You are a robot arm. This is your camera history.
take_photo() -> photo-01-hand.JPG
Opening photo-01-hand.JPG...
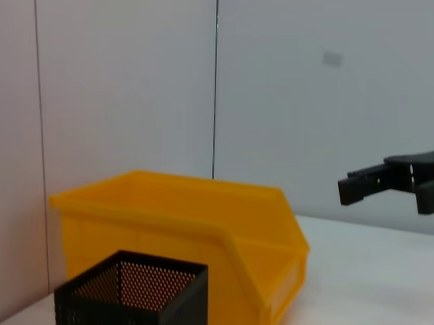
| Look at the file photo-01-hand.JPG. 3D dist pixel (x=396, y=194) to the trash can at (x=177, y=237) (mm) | 480 |
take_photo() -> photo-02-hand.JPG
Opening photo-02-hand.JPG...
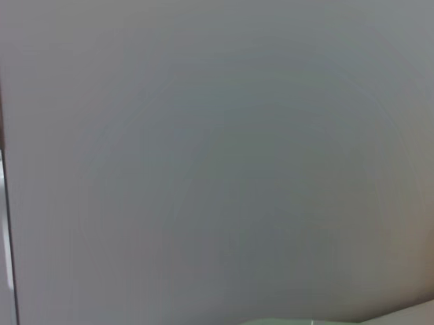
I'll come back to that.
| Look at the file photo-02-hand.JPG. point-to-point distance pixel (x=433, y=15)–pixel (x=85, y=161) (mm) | 264 |
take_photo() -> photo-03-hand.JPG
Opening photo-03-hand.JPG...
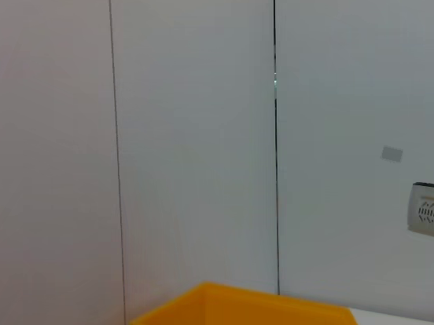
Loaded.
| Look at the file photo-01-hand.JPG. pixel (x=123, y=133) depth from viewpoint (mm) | 613 |
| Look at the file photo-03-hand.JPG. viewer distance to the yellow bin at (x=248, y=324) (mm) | 556 |
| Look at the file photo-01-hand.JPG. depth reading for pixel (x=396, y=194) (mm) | 758 |
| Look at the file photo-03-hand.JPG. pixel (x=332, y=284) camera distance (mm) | 837 |
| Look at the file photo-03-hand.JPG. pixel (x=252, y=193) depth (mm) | 795 |
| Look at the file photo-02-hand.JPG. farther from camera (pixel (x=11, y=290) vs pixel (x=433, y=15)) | pixel (x=433, y=15) |
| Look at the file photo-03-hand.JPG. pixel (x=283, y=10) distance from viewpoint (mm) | 847 |
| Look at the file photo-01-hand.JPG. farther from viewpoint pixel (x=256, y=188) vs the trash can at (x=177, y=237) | pixel (x=256, y=188) |
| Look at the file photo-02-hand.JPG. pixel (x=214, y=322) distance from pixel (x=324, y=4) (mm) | 225 |
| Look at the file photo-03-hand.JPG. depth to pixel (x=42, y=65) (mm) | 441 |
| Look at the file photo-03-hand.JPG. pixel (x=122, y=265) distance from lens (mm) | 534 |
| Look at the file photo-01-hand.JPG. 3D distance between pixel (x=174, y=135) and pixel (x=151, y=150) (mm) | 68 |
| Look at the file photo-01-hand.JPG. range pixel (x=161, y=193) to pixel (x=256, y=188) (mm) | 114 |
